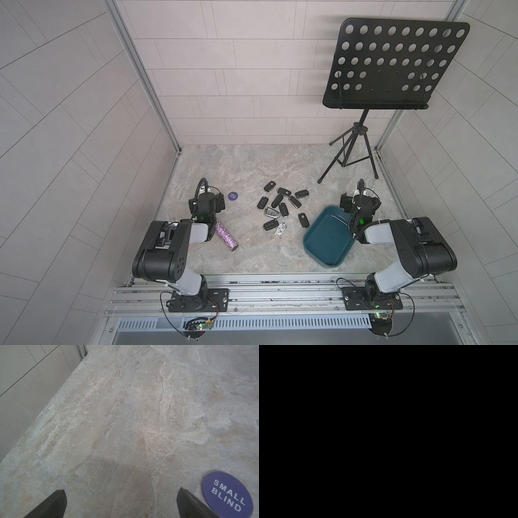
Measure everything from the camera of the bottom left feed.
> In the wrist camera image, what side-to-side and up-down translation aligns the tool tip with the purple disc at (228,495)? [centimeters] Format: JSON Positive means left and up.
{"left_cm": -11.6, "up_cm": -3.7}
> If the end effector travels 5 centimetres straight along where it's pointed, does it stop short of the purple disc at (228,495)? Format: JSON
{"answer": false}
